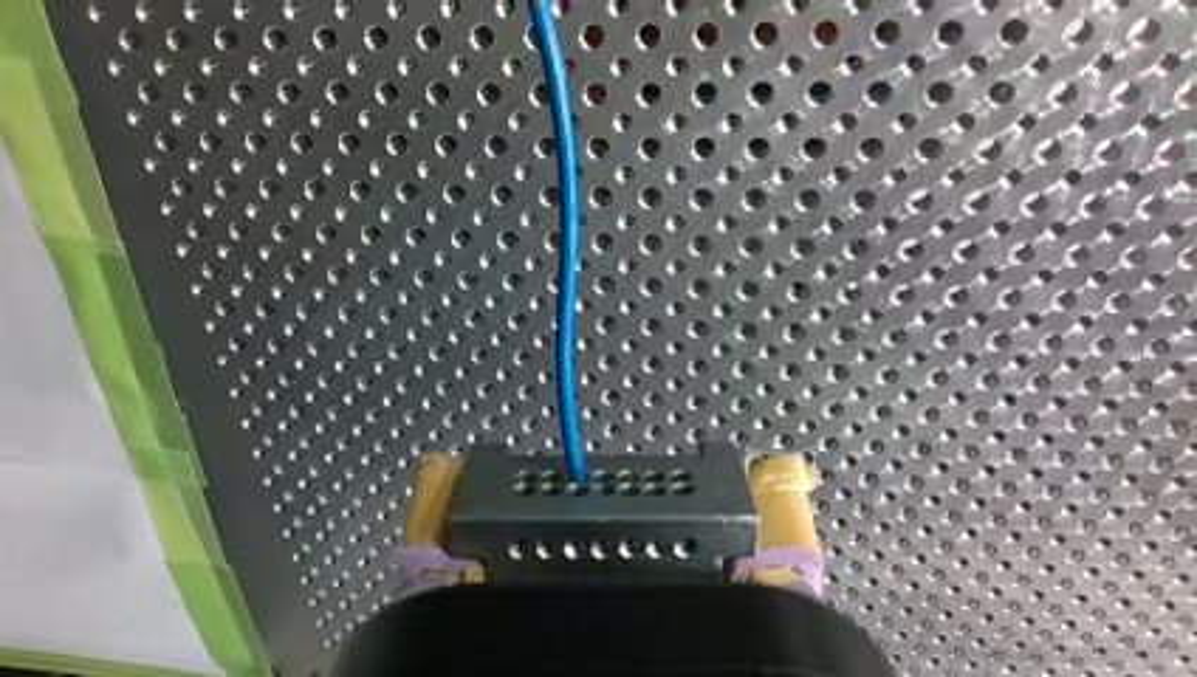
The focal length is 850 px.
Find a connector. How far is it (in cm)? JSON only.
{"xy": [599, 523], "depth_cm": 11.1}
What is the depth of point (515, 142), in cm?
32.8
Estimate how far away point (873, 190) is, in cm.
31.8
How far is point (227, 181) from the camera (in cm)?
36.1
